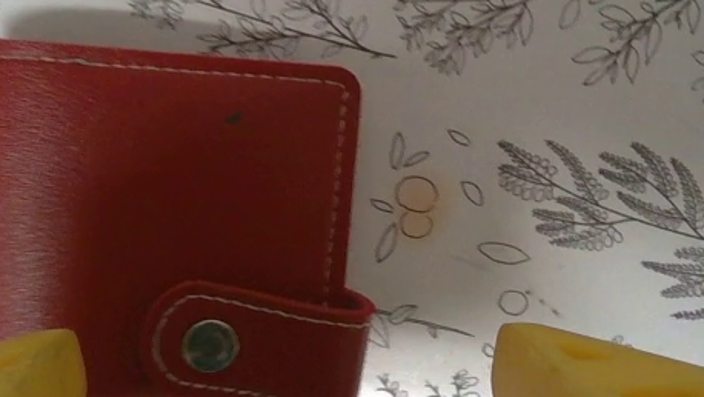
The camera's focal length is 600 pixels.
Taking x to grow rightward, would the offset dx = x_object - x_centre for the metal snap button at [211, 345] be negative or positive? -> Negative.
Viewed upside down, would the metal snap button at [211, 345] look lower in the photo than the red wallet? -> No.
Which half of the picture would contain the red wallet, right or left, after a flip that keeps the top and bottom edges where they are? -> Right.
